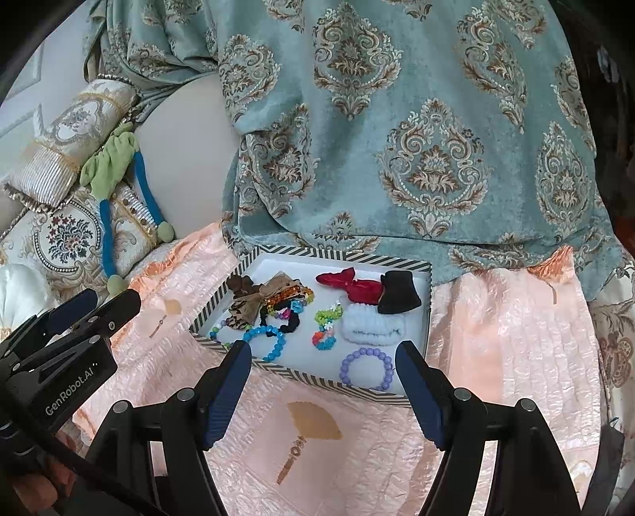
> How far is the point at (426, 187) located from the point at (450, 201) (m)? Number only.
0.051
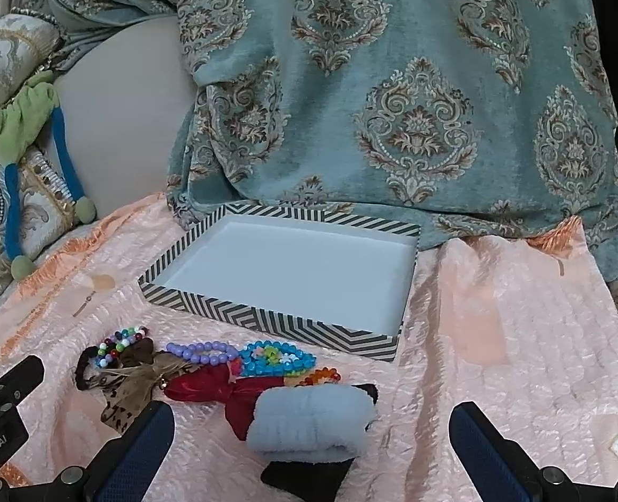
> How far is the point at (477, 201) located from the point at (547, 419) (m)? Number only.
0.374
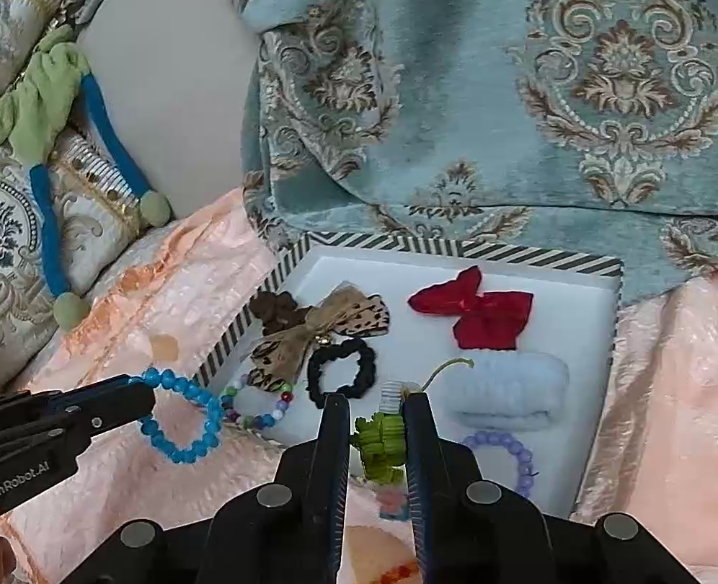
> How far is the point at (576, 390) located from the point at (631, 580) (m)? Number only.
0.264
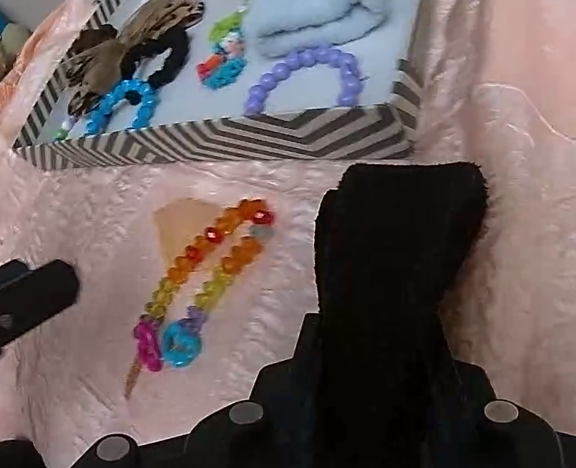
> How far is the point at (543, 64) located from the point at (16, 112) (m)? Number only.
0.563
